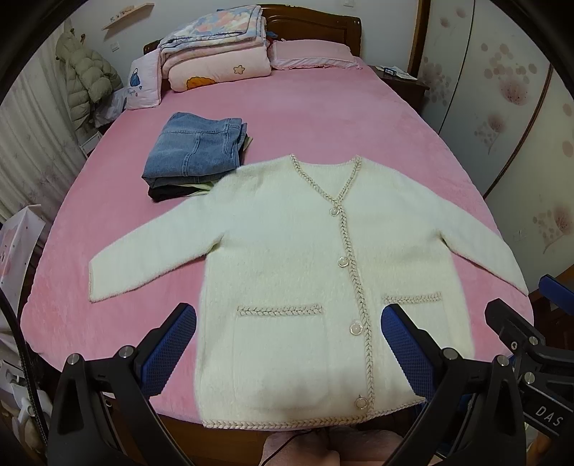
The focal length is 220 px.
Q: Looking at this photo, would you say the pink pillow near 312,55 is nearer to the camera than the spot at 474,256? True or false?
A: False.
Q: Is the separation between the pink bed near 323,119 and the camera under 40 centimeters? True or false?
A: False.
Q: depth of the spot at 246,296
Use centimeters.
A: 38.6 centimeters.
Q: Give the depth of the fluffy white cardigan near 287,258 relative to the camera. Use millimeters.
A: 426 millimeters.
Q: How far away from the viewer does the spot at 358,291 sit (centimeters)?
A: 37.5 centimeters.
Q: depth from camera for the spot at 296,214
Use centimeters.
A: 48.4 centimeters.
